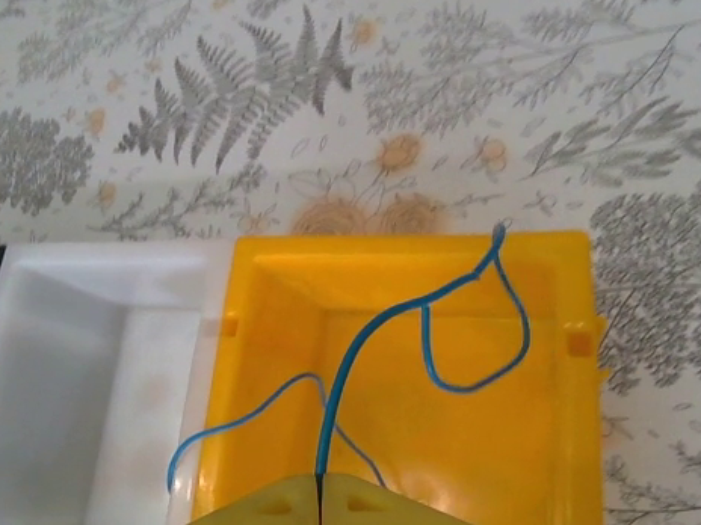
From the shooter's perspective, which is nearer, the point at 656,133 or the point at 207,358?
the point at 207,358

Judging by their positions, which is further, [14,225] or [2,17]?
[2,17]

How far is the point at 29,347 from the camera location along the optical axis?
258 millimetres

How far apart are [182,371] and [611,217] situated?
213 millimetres

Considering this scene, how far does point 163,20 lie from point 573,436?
14.10 inches

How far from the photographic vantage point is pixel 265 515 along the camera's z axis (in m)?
0.076

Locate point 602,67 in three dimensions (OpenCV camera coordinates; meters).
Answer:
(0.114, -0.089, 0.277)

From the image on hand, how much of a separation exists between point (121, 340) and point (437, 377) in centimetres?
17.3

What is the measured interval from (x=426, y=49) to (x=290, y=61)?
79mm

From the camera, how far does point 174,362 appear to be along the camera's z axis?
0.980ft

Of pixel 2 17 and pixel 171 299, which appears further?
pixel 2 17

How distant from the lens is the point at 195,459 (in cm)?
19.3

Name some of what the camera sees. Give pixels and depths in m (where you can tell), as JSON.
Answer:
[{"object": "yellow bin", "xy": [398, 254], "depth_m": 0.195}, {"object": "blue cable", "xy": [343, 371]}]

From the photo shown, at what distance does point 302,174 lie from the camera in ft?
1.025

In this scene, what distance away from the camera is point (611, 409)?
0.231 meters

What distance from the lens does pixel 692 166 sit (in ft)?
0.823

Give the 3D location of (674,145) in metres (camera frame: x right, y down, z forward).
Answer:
(0.135, -0.049, 0.256)

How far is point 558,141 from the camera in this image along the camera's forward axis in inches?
10.75
